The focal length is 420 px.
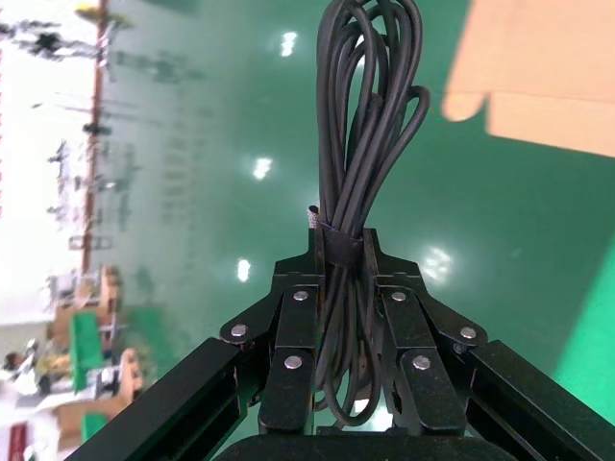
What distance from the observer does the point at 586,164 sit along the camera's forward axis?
0.394 metres

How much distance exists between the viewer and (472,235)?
49.4 centimetres

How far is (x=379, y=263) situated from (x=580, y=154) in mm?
363

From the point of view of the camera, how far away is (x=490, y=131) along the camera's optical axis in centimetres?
46.7

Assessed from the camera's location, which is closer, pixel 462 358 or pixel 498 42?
pixel 462 358

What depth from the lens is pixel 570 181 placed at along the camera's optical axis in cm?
40.6

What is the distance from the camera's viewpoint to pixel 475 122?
48.3 cm

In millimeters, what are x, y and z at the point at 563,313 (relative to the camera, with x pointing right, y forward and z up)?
(261, 415, -85)

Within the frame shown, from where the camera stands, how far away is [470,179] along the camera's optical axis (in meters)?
0.493

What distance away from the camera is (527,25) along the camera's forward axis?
0.426m

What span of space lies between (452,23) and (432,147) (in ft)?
0.483

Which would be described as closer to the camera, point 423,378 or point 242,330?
point 423,378

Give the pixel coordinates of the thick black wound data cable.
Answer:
(364,133)

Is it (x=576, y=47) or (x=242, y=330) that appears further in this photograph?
(x=576, y=47)

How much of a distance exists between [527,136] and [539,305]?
0.180 metres

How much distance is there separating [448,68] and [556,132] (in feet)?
0.516

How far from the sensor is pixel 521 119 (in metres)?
0.438

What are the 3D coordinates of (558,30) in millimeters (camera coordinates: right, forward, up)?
(247, 403, 197)
